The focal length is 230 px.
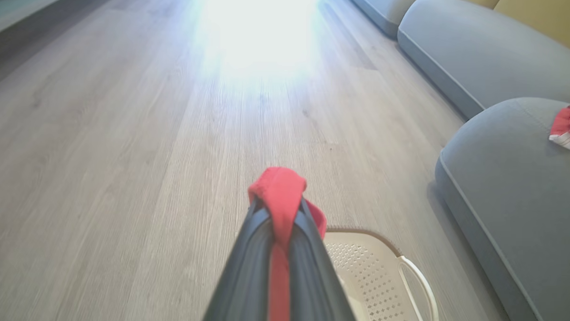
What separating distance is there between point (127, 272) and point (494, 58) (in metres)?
1.422

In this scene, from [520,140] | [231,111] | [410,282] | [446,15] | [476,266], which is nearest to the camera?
[410,282]

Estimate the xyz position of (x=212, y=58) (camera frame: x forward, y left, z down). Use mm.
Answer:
(1038, 332, -468)

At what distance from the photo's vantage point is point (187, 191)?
589 millimetres

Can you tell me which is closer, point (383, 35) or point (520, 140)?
point (520, 140)

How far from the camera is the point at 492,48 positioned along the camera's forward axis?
0.925 m

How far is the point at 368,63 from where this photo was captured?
132.5 cm

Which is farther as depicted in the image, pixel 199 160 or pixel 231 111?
pixel 231 111

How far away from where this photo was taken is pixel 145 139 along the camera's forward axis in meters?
0.670

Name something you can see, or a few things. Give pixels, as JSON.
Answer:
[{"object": "red cloth", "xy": [277, 200]}]

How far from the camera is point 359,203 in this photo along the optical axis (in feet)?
2.153

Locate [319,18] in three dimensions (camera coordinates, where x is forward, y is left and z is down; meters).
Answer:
(1.713, -0.261, -1.088)

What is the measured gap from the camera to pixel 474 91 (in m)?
0.993

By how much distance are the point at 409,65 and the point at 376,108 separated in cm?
66.9

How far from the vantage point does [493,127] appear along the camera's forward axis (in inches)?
20.37

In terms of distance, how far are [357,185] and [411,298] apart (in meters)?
0.356

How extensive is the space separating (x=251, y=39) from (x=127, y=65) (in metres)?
0.640

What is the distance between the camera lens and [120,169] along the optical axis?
59.5cm
